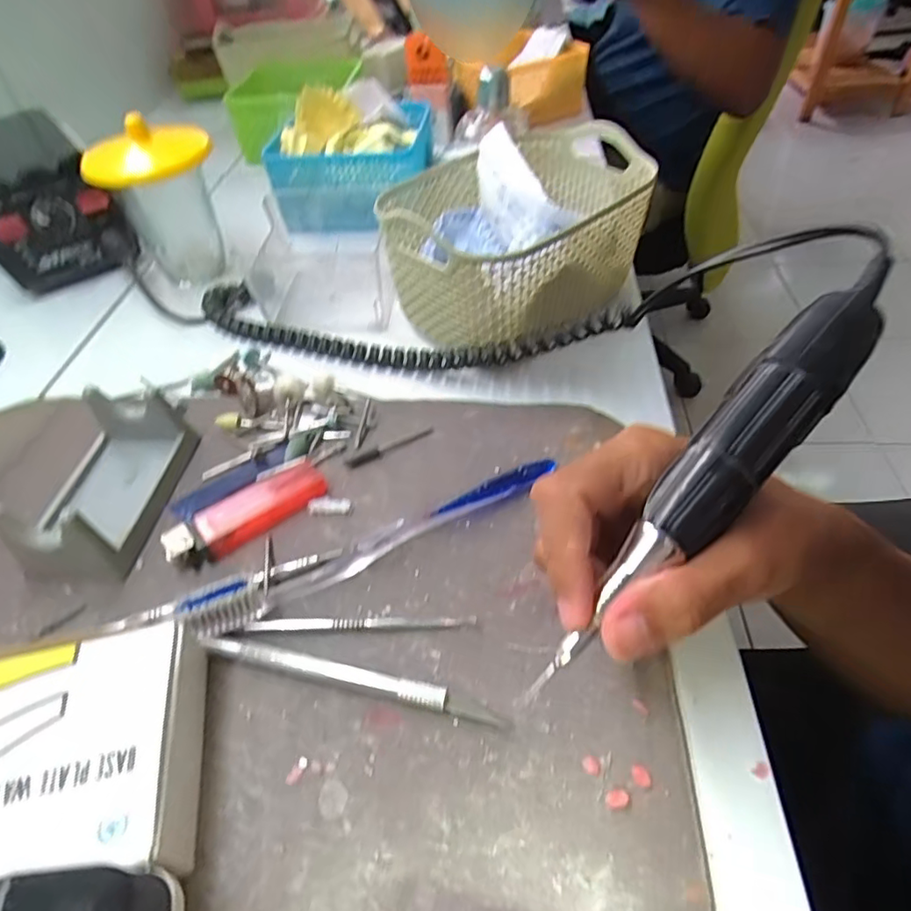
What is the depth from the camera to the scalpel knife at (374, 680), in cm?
23.2
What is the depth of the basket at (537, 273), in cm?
38.4
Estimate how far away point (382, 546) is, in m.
0.262
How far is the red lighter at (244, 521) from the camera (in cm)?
28.9
